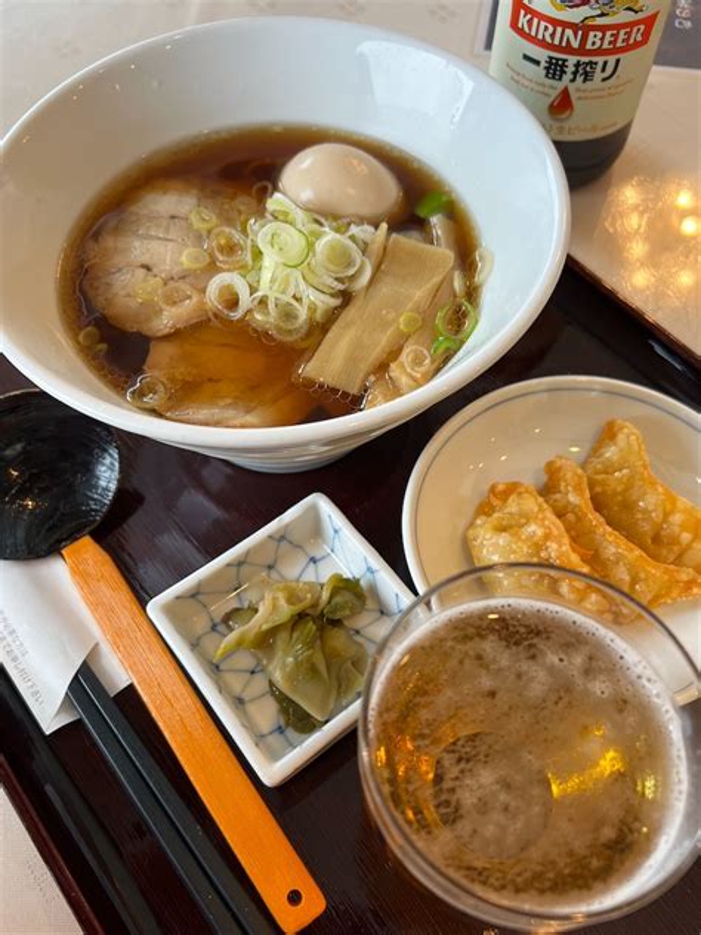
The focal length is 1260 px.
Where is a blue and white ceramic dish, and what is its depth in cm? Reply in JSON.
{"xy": [235, 586], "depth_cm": 49.1}
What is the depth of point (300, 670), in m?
0.454
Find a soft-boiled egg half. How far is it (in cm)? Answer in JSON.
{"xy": [342, 182], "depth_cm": 56.7}
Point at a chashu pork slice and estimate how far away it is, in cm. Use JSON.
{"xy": [227, 377], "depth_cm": 53.0}
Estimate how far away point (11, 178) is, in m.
0.508
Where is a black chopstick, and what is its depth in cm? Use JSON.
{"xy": [166, 814], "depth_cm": 44.3}
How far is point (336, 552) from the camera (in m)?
0.500
